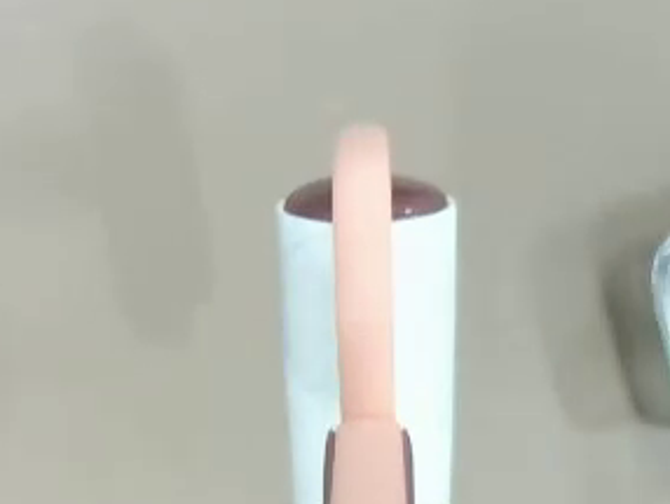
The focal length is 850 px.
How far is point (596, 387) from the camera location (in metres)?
0.496

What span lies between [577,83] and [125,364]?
32.3 cm

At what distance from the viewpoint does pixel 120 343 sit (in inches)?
15.77

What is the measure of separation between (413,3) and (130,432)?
11.22 inches

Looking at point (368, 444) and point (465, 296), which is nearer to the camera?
point (368, 444)

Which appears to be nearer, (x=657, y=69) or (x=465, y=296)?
(x=465, y=296)

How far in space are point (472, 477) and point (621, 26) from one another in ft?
1.025

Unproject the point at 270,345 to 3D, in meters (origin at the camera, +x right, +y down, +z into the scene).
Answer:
(-0.033, 0.047, 0.427)

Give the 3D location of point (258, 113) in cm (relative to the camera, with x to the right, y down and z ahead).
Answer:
(-4.0, -7.2, 43.9)

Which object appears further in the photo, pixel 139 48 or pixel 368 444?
pixel 139 48

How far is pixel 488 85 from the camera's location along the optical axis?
0.493 m

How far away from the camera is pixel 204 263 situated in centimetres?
42.0

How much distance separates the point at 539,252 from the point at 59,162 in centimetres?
27.4

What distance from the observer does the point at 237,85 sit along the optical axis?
0.436 meters

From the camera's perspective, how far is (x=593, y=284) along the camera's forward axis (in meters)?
0.505

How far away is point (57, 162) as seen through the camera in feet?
1.309

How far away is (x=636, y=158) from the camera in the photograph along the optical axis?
52.8 centimetres

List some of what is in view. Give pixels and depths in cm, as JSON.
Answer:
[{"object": "lint roller", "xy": [368, 322], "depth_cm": 16.4}]
